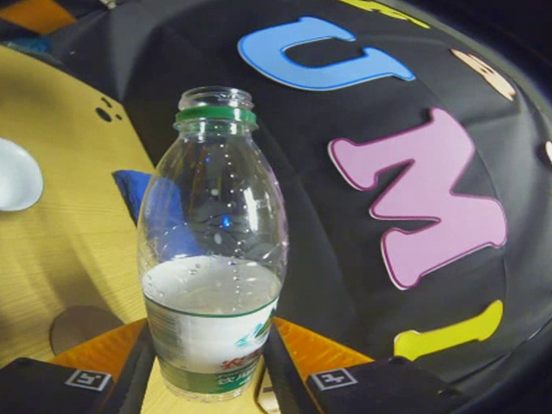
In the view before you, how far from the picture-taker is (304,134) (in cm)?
43.3

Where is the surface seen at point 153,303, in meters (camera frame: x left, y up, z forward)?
(0.049, -0.045, 0.084)

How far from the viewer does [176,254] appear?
81mm

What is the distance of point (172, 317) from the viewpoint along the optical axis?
8.2 cm

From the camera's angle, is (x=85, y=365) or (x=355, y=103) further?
(x=355, y=103)

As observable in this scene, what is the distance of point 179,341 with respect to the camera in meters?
0.08

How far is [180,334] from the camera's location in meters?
0.08

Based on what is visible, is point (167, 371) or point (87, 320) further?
point (87, 320)

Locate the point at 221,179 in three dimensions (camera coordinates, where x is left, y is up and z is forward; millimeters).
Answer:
(19, 12, 86)

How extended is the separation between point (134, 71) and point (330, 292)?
0.73 meters

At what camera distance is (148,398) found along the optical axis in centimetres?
12.8

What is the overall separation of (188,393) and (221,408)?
21.5cm

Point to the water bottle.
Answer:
[212,254]

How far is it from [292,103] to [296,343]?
44.8cm

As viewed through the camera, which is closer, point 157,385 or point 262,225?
point 262,225

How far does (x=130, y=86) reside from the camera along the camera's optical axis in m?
0.47

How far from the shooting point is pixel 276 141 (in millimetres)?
438

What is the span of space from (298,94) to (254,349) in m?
0.47
